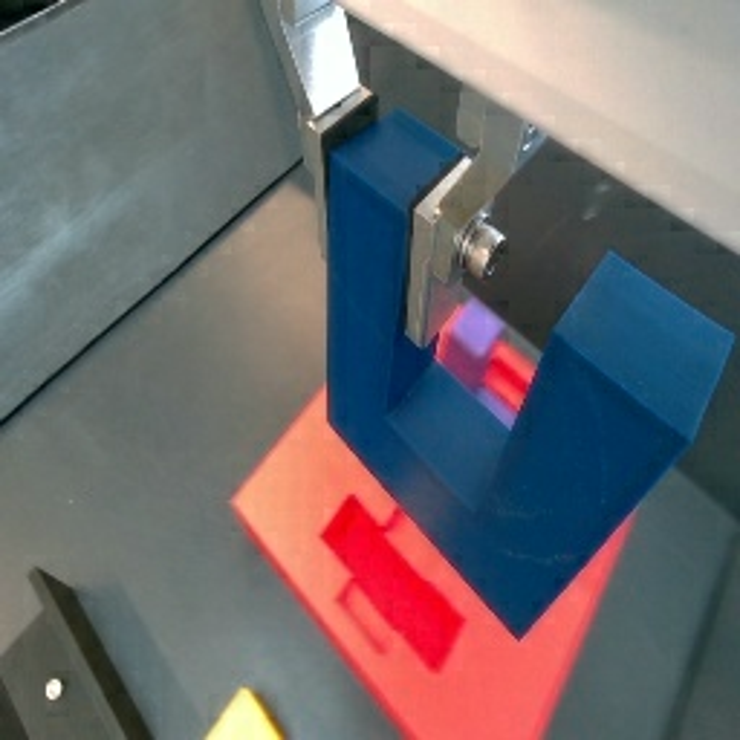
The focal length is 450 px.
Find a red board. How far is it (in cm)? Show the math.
Position in the image: (429, 648)
Edge pixels: (236, 508), (575, 655)
Apparent size = √((575 − 236)² + (655 − 508)²) = 369 px
Actual size ≈ 24.7 cm
Distance from the camera = focal length × actual size / apparent size = 450 × 24.7 / 369 = 30.1 cm
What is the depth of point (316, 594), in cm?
31.1
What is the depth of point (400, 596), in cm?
31.6
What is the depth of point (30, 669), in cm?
32.9
